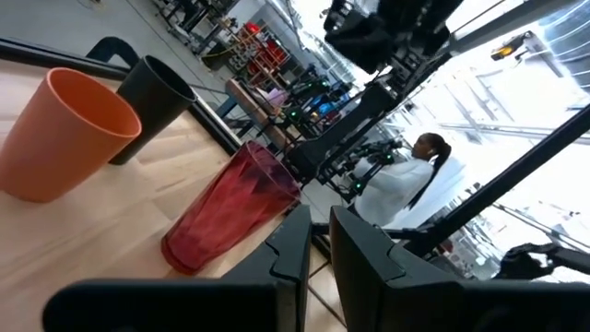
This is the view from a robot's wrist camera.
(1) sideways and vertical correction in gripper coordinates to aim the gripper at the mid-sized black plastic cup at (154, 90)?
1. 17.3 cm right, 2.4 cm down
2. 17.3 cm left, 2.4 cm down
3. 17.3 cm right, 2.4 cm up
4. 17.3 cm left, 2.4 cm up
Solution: 4
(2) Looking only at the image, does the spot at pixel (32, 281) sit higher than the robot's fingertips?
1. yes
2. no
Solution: 2
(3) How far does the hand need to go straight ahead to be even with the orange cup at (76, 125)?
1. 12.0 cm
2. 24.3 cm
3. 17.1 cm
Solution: 1
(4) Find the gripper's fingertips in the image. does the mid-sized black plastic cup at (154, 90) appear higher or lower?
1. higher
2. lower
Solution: 1
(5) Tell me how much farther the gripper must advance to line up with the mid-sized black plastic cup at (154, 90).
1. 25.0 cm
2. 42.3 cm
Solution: 1
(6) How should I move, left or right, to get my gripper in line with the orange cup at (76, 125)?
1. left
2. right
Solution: 1
